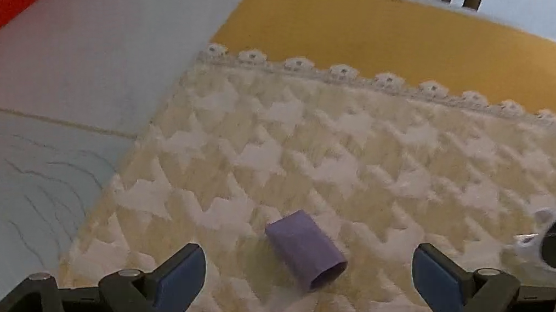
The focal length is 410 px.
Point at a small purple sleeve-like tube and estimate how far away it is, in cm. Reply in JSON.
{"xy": [306, 252], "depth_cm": 17.5}
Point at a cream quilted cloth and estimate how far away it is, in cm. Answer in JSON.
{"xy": [313, 160], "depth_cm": 23.4}
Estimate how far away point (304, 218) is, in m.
0.191
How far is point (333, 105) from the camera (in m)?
0.272
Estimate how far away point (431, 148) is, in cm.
25.3
